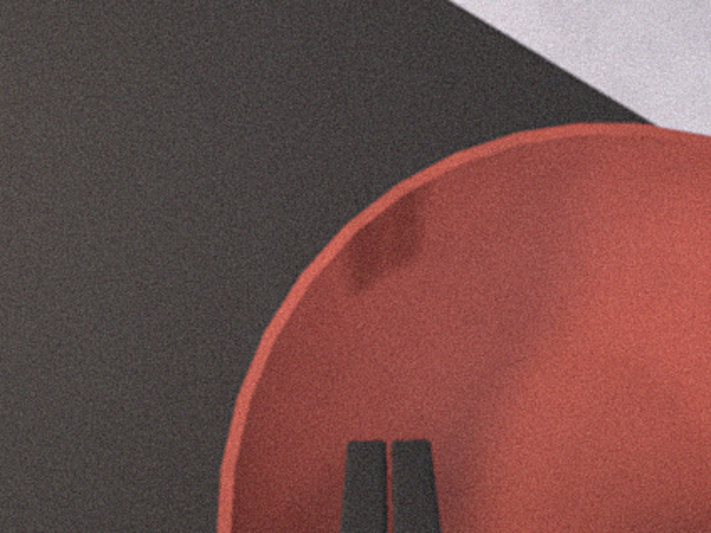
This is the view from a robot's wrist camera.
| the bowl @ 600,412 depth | 18.8cm. |
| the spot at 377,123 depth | 21.2cm. |
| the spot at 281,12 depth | 22.0cm. |
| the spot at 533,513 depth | 18.5cm. |
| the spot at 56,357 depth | 20.7cm. |
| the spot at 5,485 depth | 20.1cm. |
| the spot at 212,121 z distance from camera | 21.6cm. |
